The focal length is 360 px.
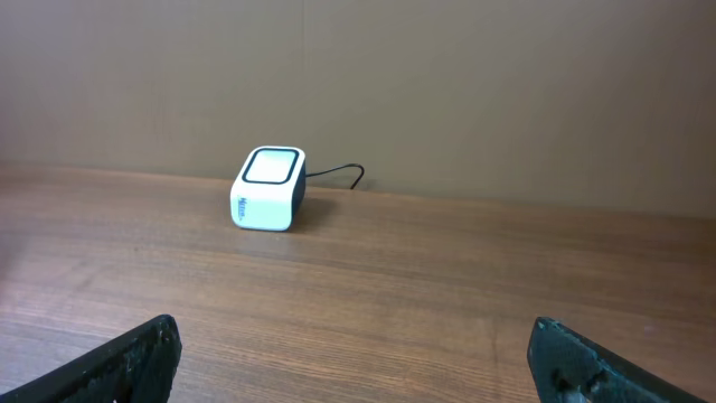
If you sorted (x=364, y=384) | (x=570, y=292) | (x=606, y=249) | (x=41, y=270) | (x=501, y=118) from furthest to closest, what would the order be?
1. (x=501, y=118)
2. (x=606, y=249)
3. (x=41, y=270)
4. (x=570, y=292)
5. (x=364, y=384)

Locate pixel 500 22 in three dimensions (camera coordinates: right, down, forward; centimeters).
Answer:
(20.8, -25.2, 51.3)

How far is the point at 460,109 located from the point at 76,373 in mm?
583

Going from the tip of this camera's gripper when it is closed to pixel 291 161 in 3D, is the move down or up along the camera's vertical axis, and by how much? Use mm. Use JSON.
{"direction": "up", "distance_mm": 93}

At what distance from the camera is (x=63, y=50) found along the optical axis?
66.4 cm

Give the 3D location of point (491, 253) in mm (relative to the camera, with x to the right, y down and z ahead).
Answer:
(179, 70, 473)

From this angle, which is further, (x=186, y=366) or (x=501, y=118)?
(x=501, y=118)

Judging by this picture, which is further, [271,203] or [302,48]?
[302,48]

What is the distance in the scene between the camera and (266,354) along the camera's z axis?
1.057 feet

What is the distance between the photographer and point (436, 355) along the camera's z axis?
1.058 feet

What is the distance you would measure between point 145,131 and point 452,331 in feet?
2.189

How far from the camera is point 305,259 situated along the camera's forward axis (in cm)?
45.8

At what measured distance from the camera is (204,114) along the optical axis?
66.6 centimetres

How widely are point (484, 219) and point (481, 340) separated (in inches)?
9.95

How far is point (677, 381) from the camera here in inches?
11.87

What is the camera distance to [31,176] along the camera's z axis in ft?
2.332

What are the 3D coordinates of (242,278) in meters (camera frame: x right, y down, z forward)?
(-0.131, 0.091, 0.421)

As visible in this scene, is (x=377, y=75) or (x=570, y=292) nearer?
(x=570, y=292)

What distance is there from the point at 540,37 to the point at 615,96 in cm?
14.2

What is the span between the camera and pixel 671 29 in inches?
18.86

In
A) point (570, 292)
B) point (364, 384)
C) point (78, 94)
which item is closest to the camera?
point (364, 384)

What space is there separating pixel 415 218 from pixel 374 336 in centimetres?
24.9

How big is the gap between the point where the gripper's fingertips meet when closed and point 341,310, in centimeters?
29.0

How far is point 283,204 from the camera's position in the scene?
50.3cm

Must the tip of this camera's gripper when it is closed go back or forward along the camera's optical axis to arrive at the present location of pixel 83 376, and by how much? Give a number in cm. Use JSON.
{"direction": "back", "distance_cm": 3.2}

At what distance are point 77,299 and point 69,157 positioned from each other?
0.527 m

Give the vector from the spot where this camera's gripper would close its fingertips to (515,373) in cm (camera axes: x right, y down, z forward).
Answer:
(13.7, 11.2, 21.1)
